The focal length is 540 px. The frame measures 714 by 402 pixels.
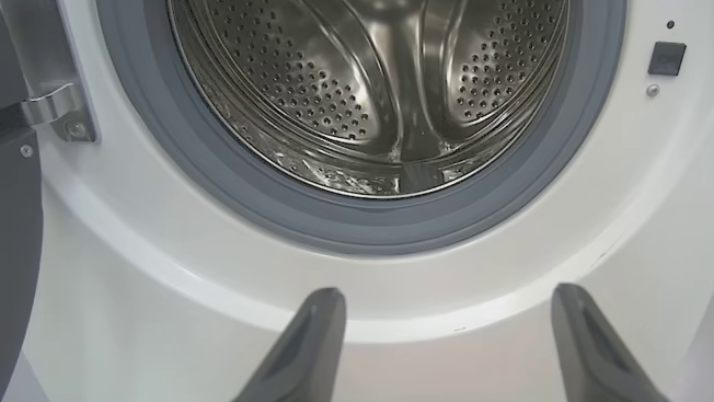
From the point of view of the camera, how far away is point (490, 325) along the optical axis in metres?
0.462

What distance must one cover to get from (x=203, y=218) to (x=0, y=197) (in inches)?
5.63

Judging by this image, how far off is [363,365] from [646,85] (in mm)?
337

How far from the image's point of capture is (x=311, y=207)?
46.0cm

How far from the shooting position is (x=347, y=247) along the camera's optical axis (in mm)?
470

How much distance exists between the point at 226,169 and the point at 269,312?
0.136 metres

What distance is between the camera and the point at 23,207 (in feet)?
1.147

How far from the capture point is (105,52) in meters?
0.387

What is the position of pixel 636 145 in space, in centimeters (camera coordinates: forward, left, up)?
(38.2, -21.2, 4.4)

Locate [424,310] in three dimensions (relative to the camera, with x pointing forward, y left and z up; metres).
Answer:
(0.484, -0.062, -0.101)

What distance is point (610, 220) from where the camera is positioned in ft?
1.358

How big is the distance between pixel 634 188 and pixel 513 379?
0.713 ft

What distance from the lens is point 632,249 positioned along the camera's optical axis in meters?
0.411

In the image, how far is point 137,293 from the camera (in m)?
0.452

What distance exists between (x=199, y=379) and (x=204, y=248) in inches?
5.05

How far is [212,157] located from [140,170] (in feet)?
0.177

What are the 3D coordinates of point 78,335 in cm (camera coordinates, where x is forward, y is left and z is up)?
(47.7, 23.2, -11.4)

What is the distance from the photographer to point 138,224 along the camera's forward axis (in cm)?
44.8
